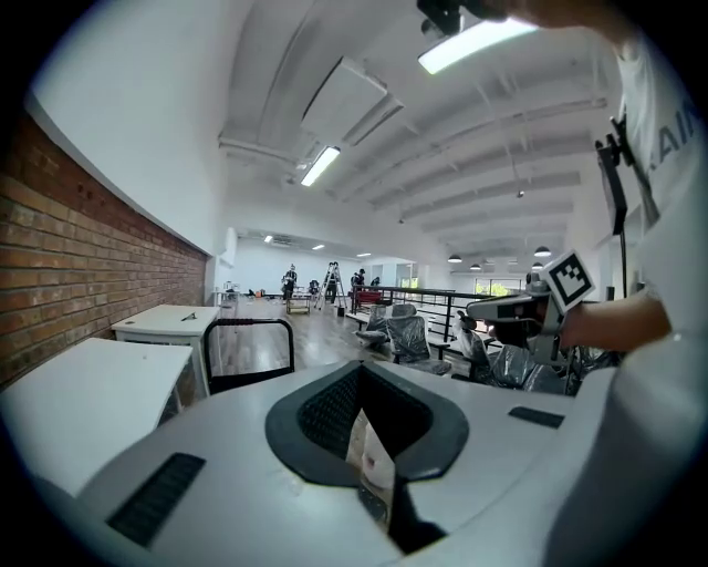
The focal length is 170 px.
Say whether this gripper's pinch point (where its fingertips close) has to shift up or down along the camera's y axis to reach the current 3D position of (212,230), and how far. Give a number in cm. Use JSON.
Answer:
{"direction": "up", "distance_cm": 95.4}

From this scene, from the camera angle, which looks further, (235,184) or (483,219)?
(483,219)

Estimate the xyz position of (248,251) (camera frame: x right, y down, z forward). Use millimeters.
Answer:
(-3625, -1022, 4929)

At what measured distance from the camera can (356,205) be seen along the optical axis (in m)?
4.692

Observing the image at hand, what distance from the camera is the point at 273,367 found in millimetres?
1769

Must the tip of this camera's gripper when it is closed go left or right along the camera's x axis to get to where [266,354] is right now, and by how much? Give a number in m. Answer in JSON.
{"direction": "left", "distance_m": 1.273}

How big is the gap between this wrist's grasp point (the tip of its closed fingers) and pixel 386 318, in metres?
1.979

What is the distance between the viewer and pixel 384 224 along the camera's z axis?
5.301m

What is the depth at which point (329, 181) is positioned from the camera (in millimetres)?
3549

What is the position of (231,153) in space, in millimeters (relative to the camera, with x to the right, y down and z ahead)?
(-2038, -2099, 1914)

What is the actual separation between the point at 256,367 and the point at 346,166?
148.36 inches

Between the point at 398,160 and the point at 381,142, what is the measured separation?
49.5cm

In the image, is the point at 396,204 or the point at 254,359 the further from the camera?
the point at 396,204

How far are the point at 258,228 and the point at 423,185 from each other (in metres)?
3.942

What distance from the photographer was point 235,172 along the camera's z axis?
2536 mm

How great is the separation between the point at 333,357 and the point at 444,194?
4744 mm

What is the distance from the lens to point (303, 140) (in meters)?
2.104

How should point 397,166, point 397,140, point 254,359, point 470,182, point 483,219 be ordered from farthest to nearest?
point 483,219
point 470,182
point 397,166
point 397,140
point 254,359

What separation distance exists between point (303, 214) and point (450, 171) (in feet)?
11.621

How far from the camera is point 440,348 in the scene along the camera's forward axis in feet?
5.622

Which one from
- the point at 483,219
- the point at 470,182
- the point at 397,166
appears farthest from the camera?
the point at 483,219

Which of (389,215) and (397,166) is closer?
(397,166)

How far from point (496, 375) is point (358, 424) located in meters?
1.328

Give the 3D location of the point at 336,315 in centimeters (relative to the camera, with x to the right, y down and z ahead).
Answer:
(-64.2, 101.0, 510.8)

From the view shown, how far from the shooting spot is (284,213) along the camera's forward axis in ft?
11.659

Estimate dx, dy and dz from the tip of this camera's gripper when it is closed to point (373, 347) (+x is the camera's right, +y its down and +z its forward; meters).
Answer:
(0.261, 1.046, 2.617)

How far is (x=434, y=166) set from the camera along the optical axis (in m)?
2.929
